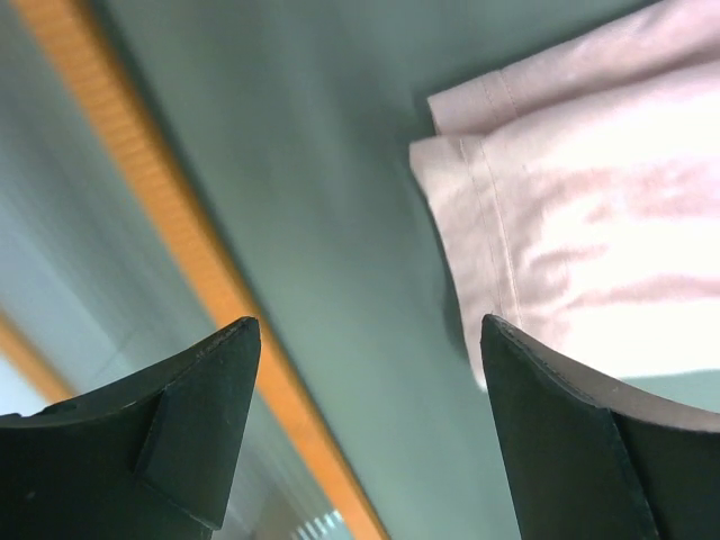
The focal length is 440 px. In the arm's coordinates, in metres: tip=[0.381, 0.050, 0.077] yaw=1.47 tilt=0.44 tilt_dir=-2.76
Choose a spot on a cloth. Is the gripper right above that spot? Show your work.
Cloth: pixel (568, 174)
Going straight down, the gripper lands at: (397, 255)
Error right in the image ≈ 0.064 m
Error up in the image ≈ 0.042 m
Image right, in the arm's axes = (cos(yaw), sin(yaw)) = (cos(1.47), sin(1.47)) = (0.101, 0.995)
Image up, in the arm's axes = (-sin(yaw), cos(yaw)) = (-0.995, 0.101)
Move = error right × image right + error up × image up = 0.064 × (0.101, 0.995) + 0.042 × (-0.995, 0.101) = (-0.035, 0.068) m
New position = tip + move = (0.381, 0.050) + (-0.035, 0.068) = (0.346, 0.118) m
Distance to move = √((-0.035)² + 0.068²) = 0.076 m
Lined up (within 0.02 m)? 0.076 ≥ 0.02, so no
